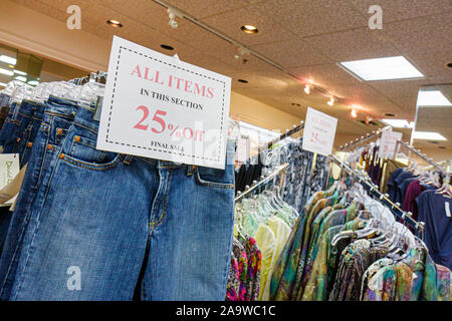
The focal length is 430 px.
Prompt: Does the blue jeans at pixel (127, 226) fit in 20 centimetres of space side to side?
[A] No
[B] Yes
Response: A

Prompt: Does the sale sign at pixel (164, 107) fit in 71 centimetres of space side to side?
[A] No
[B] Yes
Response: B

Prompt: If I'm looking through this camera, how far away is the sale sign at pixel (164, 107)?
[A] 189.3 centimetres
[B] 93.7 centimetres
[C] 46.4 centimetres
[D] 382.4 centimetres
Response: B

